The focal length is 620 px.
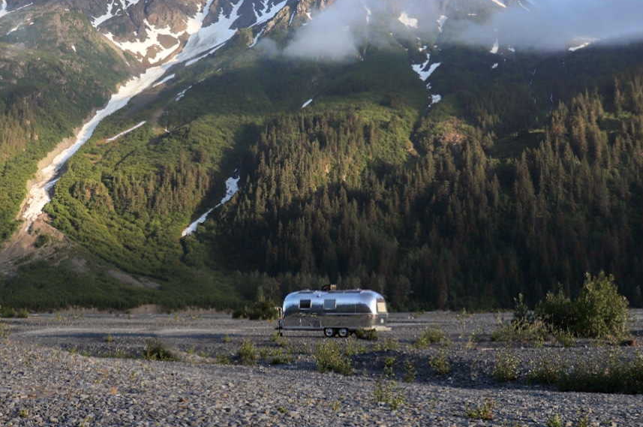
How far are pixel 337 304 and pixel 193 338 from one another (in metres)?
8.78

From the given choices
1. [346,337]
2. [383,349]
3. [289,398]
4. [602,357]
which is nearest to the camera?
[289,398]

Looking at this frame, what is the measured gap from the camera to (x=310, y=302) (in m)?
37.4

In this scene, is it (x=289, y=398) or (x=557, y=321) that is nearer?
(x=289, y=398)

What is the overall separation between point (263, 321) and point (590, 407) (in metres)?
47.4

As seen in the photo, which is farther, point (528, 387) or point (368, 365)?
point (368, 365)

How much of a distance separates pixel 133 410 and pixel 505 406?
762cm

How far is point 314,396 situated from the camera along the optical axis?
14377mm

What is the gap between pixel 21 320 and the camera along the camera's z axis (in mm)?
57894

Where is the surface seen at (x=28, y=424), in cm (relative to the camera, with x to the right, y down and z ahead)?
(-509, 366, 1075)

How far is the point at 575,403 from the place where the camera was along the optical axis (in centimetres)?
1394

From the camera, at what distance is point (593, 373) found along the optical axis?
57.2ft

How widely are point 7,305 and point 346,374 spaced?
6858cm

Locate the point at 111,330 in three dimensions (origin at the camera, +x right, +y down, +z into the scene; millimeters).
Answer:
(-14875, 8296, 43825)

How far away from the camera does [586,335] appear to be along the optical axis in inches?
1132

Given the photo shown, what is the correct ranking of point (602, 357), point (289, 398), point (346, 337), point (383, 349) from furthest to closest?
point (346, 337)
point (383, 349)
point (602, 357)
point (289, 398)

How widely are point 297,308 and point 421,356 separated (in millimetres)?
15069

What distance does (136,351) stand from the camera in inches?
1117

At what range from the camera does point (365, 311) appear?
35.9m

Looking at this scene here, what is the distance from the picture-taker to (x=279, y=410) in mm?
12132

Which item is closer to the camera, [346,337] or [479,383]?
[479,383]

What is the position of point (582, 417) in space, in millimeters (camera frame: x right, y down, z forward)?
(4692, 3677, 11487)

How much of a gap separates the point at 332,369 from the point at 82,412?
11.4 m
